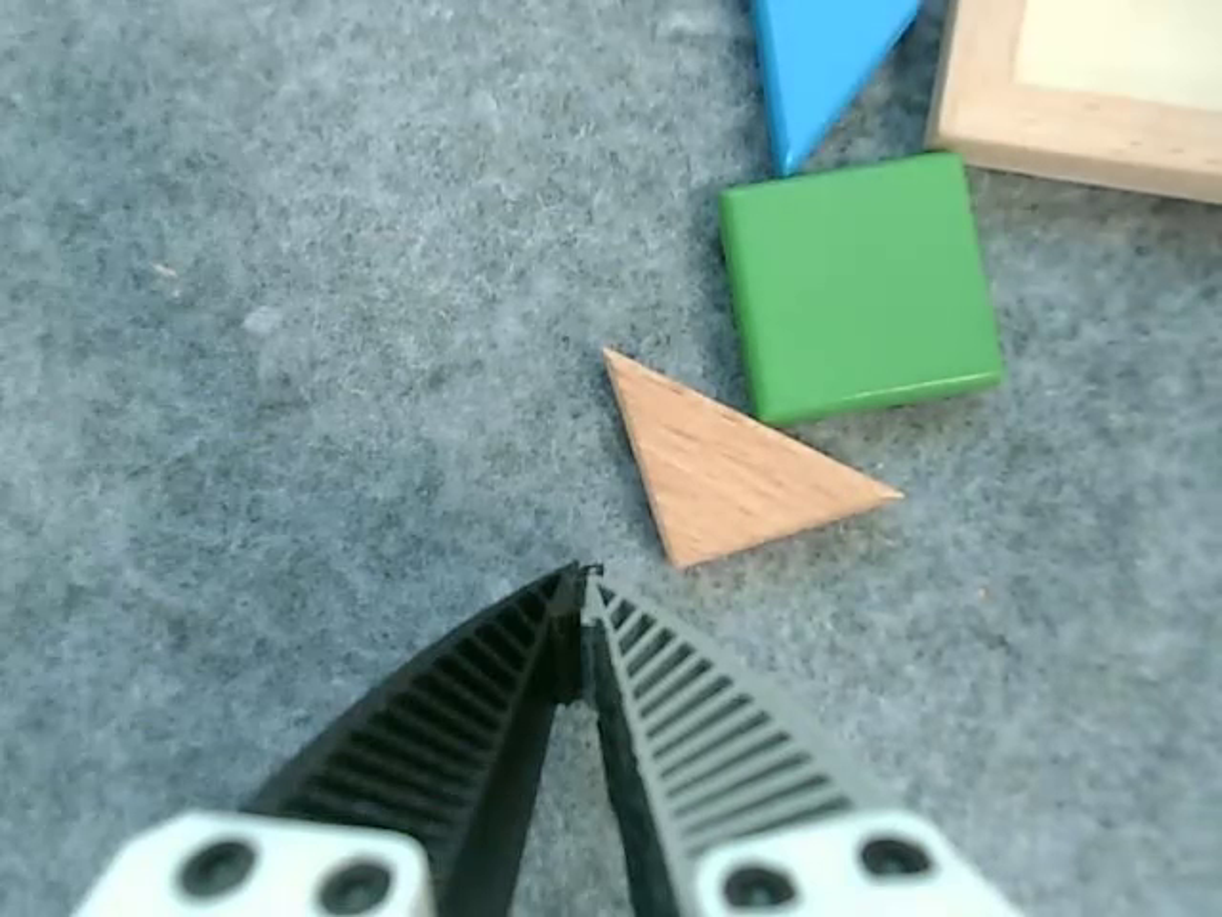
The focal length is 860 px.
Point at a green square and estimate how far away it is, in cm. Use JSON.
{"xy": [858, 285], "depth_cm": 12.6}
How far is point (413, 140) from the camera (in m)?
0.141
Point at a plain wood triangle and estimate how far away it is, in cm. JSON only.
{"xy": [726, 469], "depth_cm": 12.6}
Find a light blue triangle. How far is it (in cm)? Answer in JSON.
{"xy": [820, 58], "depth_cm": 12.9}
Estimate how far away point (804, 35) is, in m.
0.130
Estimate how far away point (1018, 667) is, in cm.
13.0
